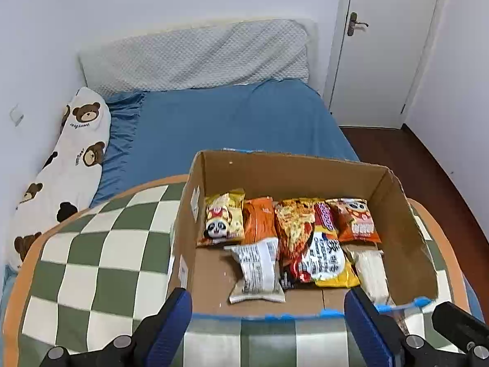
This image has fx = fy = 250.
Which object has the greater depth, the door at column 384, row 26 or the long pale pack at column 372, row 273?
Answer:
The door
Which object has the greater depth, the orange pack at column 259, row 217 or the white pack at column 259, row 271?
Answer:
The orange pack
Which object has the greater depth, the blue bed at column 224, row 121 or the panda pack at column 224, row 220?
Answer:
The blue bed
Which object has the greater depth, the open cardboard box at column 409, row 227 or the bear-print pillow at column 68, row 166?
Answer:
The bear-print pillow
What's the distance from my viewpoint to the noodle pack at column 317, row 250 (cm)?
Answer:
38.0 cm
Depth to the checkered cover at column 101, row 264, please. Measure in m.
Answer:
0.352 m
